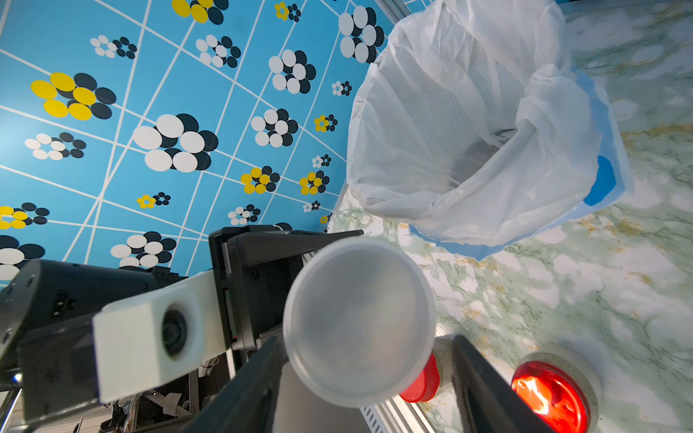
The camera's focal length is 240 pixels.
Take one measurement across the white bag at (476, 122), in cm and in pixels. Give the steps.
Physical span ~ 23.9 cm
Endpoints: (350, 122), (594, 122)
Span in the image = 594 - 350 = 244 px
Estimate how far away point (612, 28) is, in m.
0.371
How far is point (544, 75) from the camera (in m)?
0.170
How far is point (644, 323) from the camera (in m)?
0.286
